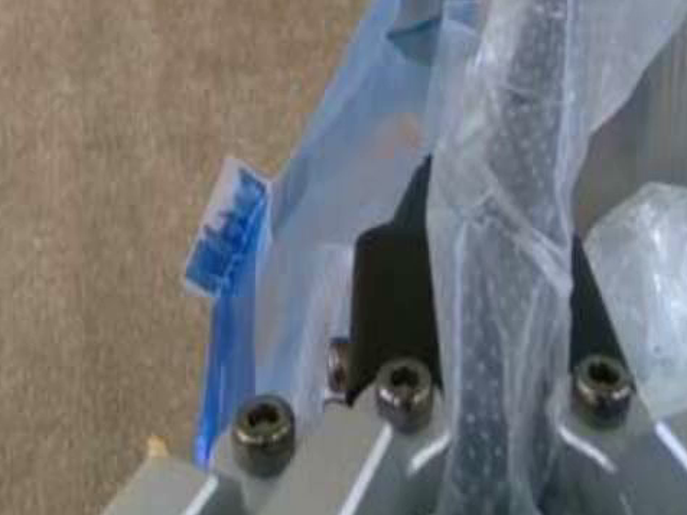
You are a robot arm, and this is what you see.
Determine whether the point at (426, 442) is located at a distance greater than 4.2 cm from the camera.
yes
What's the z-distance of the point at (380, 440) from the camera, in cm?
Depth: 9 cm.
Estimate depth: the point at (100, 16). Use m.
About 0.58 m from the camera.
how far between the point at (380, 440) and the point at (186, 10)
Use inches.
Best guess: 21 in.
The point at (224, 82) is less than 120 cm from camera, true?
yes
